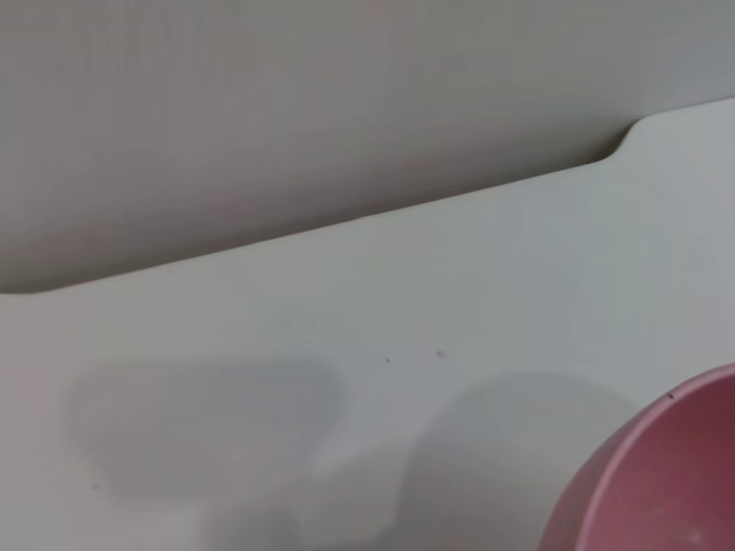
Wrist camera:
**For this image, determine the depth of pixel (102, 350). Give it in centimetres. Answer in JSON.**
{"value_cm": 27.4}

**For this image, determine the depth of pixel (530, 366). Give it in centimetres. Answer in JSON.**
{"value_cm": 30.4}

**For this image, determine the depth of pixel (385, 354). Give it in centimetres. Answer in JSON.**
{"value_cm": 29.5}

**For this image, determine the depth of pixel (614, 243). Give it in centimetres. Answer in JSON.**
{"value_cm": 35.6}

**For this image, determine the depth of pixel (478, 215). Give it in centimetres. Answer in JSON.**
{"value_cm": 35.1}

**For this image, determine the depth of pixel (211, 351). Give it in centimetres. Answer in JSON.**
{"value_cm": 28.1}

